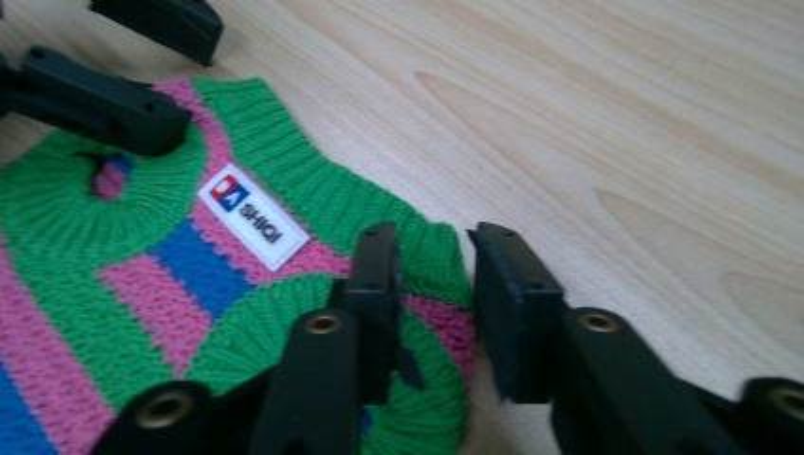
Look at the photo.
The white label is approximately 1.3 centimetres in width.
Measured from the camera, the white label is 10.6 centimetres away.
